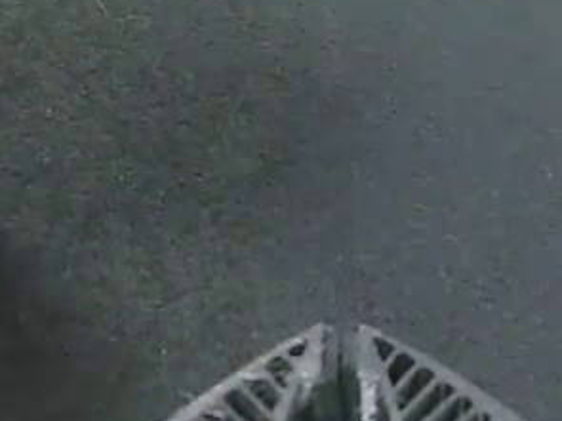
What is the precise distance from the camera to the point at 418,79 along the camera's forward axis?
0.977 feet

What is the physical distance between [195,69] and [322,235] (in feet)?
0.234

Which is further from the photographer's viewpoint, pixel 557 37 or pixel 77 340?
pixel 557 37

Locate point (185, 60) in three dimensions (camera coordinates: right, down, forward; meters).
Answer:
(-0.030, -0.047, 0.279)

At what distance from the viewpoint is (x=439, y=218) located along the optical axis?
25.8 cm

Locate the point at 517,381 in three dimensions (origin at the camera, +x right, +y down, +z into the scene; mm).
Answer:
(63, 46, 226)

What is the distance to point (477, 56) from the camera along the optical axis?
31.4 cm

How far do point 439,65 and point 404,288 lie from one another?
0.332 ft

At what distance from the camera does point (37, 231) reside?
0.230 meters

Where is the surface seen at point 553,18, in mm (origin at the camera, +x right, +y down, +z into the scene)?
(111, -79, 342)

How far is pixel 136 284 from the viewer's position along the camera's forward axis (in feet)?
0.741

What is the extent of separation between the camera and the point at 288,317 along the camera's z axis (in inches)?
8.91

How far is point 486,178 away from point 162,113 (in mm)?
102

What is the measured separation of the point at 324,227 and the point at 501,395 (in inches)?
2.68

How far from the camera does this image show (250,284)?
0.231 metres

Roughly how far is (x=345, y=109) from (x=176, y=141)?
57mm

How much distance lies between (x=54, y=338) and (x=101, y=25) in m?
0.111

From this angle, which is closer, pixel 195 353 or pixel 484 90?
pixel 195 353

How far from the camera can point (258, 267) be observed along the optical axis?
23.5 centimetres

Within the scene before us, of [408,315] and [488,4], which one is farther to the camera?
[488,4]

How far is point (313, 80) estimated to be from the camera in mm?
285
